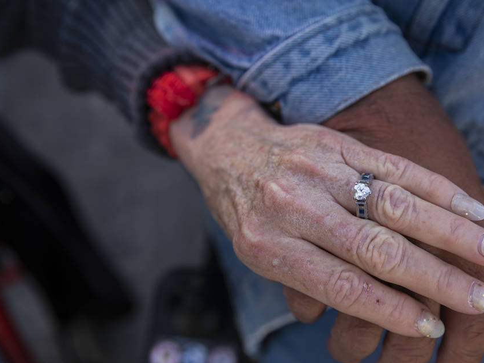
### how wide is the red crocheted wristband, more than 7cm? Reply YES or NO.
NO

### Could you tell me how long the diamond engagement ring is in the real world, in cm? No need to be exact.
2cm

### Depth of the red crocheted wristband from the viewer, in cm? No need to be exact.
40cm

